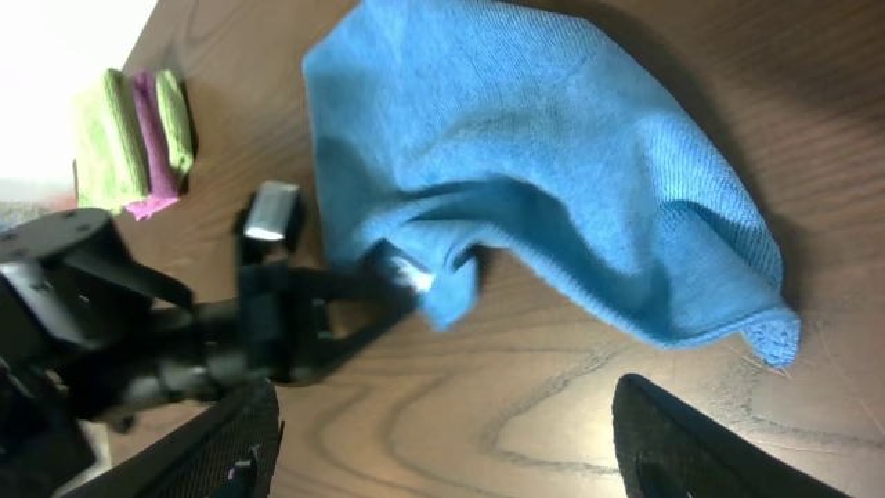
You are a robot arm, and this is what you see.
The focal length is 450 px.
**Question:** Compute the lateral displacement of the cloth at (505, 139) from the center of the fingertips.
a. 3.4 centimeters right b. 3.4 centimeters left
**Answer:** a

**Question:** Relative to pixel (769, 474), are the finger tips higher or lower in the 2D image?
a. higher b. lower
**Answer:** a

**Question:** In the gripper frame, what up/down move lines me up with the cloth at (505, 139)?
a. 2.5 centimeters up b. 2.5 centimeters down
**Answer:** a

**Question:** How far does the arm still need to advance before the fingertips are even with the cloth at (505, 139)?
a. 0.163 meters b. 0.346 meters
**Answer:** a

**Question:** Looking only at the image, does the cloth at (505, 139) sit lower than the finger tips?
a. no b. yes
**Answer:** a

